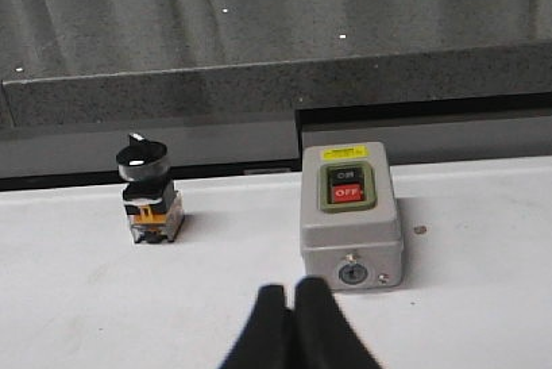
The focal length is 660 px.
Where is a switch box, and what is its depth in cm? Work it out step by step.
Position in the image: (350, 216)
Edge pixels: (302, 219), (397, 213)
Apparent size = sqrt((397 - 302)^2 + (219 - 213)^2) = 95 px
Physical size: about 5.4 cm
Distance = focal length * physical size / apparent size = 660 * 5.4 / 95 = 37.5 cm
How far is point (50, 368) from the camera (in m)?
0.37
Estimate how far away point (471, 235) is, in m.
0.43
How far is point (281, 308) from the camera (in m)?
0.10
